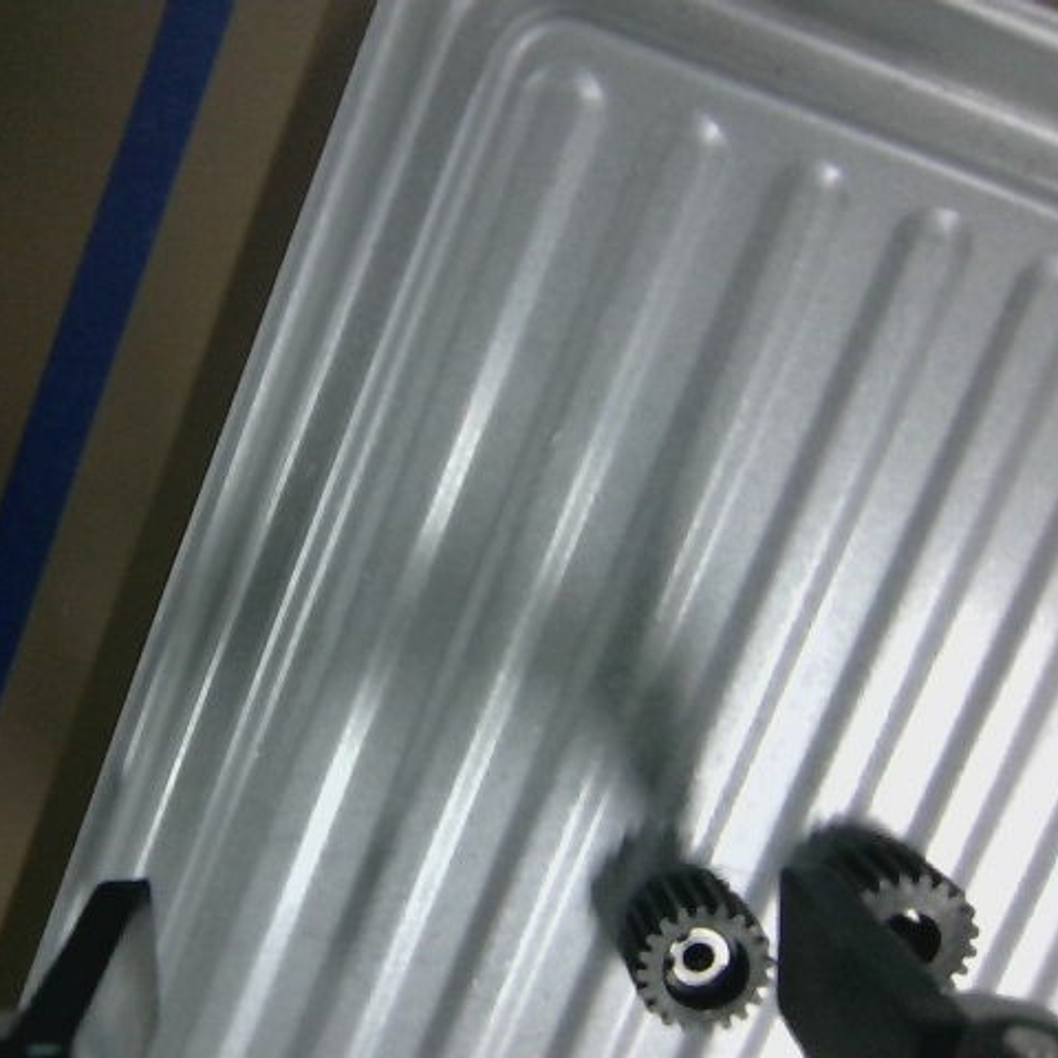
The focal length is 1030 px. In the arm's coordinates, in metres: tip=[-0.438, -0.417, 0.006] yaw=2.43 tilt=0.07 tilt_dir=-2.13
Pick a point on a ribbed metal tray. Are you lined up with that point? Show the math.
Ribbed metal tray: pixel (646, 486)
Going straight down, the gripper lands at: (456, 881)
Gap right in the picture: about 0.031 m
Gap up in the picture: about 0.064 m
Picture right, in the arm's axes = (cos(yaw), sin(yaw)) = (cos(2.43), sin(2.43)) = (-0.757, 0.653)
Picture up, in the arm's axes = (-sin(yaw), cos(yaw)) = (-0.653, -0.757)
Move = gap right * picture right + gap up * picture up = 0.031 * (-0.757, 0.653) + 0.064 * (-0.653, -0.757) = (-0.065, -0.028) m
Target = tip + move = (-0.438, -0.417) + (-0.065, -0.028) = (-0.503, -0.445) m
Length of the move = sqrt((-0.065)^2 + (-0.028)^2) = 0.071 m
Lined up (within 0.02 m)? 0.071 >= 0.02, so no
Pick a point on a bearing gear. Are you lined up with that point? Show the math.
Bearing gear: pixel (695, 946)
Going straight down, the gripper lands at: (456, 881)
Gap right in the picture: about 0.038 m
Gap up in the picture: about -0.008 m
Picture right, in the arm's axes = (cos(yaw), sin(yaw)) = (cos(2.43), sin(2.43)) = (-0.757, 0.653)
Picture up, in the arm's axes = (-sin(yaw), cos(yaw)) = (-0.653, -0.757)
Move = gap right * picture right + gap up * picture up = 0.038 * (-0.757, 0.653) + (-0.008) * (-0.653, -0.757) = (-0.024, 0.031) m
Target = tip + move = (-0.438, -0.417) + (-0.024, 0.031) = (-0.462, -0.386) m
Length of the move = sqrt((-0.024)^2 + 0.031^2) = 0.039 m
Lined up (within 0.02 m)? 0.039 >= 0.02, so no
